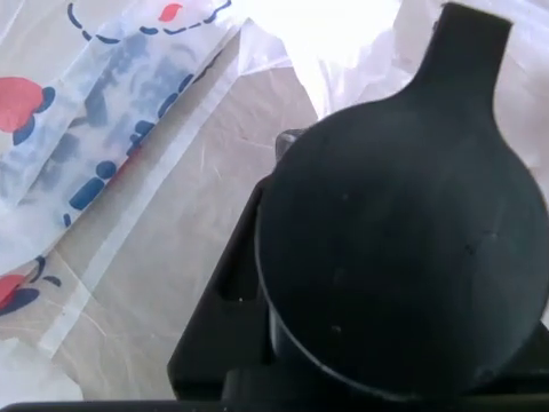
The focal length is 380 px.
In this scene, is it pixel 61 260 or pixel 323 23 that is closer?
pixel 323 23

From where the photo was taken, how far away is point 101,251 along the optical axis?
0.190 meters

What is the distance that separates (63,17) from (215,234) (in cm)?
11.8

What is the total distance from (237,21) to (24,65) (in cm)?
10.8

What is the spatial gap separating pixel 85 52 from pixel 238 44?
0.262 ft

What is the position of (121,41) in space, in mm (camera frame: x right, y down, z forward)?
(-73, -79, 185)

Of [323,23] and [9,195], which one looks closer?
[323,23]

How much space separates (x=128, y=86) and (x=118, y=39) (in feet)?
0.071

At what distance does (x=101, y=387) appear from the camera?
174 mm

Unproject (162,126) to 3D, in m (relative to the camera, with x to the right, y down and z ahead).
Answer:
(-0.058, -0.042, 0.203)

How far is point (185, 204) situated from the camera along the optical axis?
0.197 metres

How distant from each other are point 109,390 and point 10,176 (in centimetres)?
10.6

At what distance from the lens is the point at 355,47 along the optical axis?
112 millimetres

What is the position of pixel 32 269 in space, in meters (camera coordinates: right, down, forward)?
(-0.113, 0.030, 0.186)

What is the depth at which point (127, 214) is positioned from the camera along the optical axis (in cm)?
19.4

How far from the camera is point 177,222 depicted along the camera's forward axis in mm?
195

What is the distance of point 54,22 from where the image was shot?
0.170 meters

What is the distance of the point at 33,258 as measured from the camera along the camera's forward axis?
182 mm

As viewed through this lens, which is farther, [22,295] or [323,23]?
[22,295]

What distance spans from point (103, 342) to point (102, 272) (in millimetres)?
32

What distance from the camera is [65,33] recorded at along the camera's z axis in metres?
0.172
